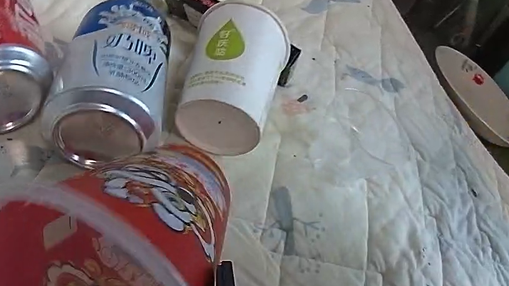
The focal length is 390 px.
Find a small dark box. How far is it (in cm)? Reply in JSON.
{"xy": [190, 0], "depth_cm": 29.0}
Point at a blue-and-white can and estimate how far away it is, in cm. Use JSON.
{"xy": [111, 78], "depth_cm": 18.1}
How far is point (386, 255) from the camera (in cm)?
24.5
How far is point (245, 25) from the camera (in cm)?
23.0
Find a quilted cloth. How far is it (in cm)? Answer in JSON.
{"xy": [362, 178], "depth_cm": 28.0}
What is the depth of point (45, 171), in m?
0.210
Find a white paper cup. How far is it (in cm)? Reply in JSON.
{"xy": [233, 78], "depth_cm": 21.4}
